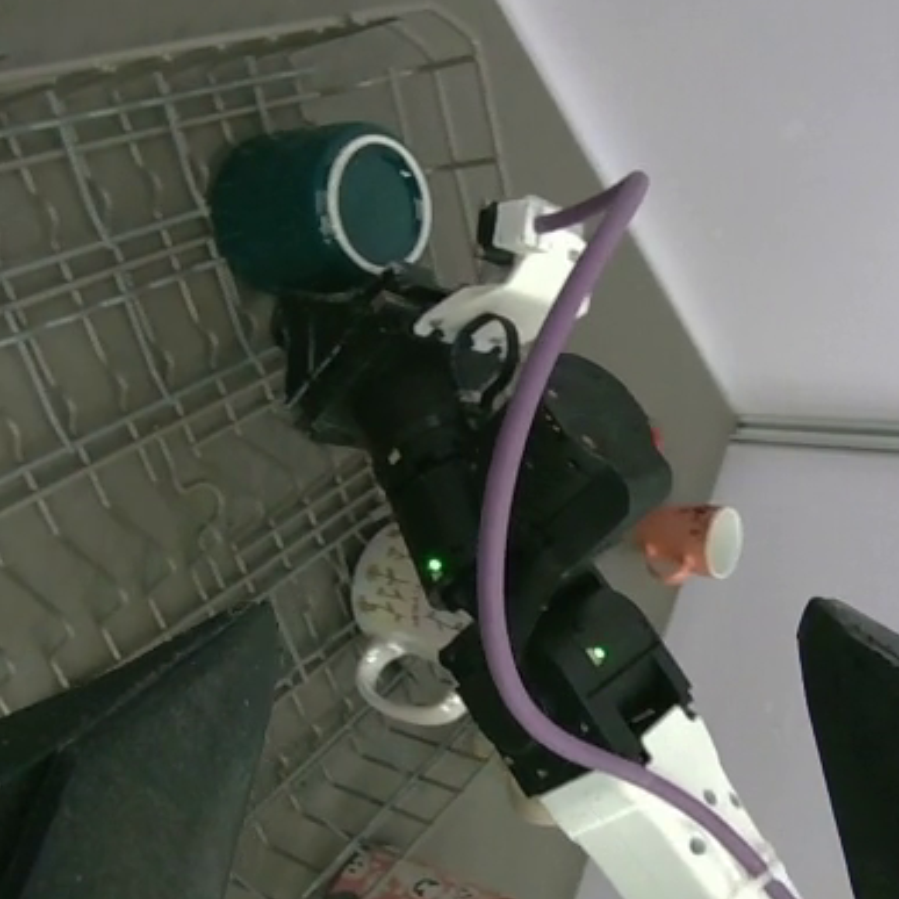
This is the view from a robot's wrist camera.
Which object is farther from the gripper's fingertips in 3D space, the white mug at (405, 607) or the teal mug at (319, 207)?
The white mug.

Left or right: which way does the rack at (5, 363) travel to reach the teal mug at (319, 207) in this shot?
Right.

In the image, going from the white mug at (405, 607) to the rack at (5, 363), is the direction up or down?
Up.

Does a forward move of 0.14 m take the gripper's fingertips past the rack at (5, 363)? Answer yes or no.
No.

